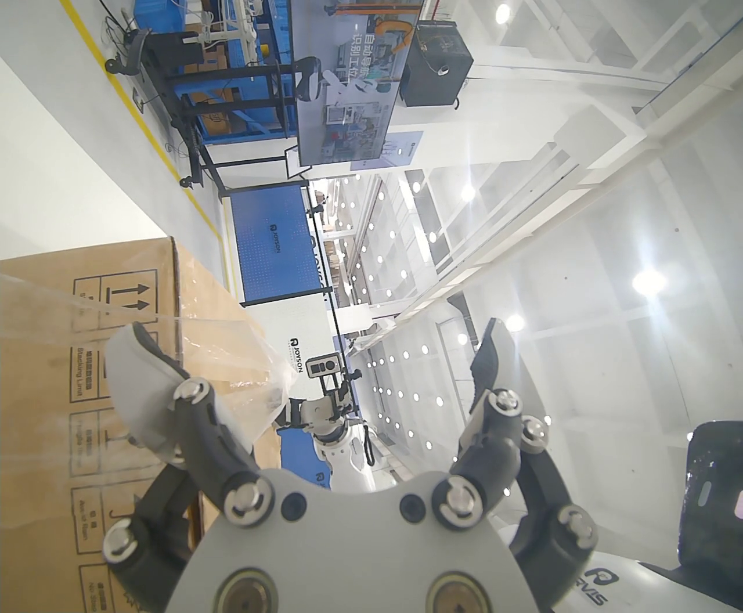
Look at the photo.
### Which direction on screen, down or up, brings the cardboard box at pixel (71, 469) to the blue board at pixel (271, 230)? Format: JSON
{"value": "up"}

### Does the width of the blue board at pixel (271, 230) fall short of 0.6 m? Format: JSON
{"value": false}

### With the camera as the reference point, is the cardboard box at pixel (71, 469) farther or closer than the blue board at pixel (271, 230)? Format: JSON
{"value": "closer"}

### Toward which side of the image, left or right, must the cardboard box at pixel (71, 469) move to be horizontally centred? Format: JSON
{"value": "right"}

